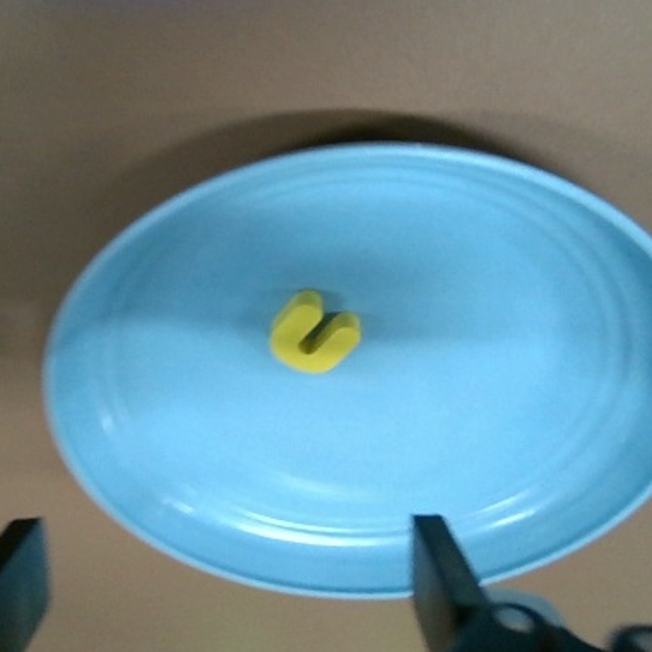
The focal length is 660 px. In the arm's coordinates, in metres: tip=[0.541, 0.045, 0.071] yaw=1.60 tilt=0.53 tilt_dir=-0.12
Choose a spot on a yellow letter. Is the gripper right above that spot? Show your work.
Yellow letter: at (317, 334)
Where the gripper would land: (255, 351)
Offset right in the picture ≈ 0.020 m
Offset up in the picture ≈ 0.011 m
Picture right, in the arm's axes = (cos(yaw), sin(yaw)) = (cos(1.60), sin(1.60)) = (-0.029, 1.000)
Picture up, in the arm's axes = (-sin(yaw), cos(yaw)) = (-1.000, -0.029)
Move = offset right · picture right + offset up · picture up = 0.020 · (-0.029, 1.000) + 0.011 · (-1.000, -0.029) = (-0.012, 0.020) m
Target = tip + move = (0.541, 0.045) + (-0.012, 0.020) = (0.529, 0.065) m
Distance to move = √((-0.012)² + 0.020²) = 0.023 m
Lined up (within 0.02 m)? 0.023 ≥ 0.02, so no
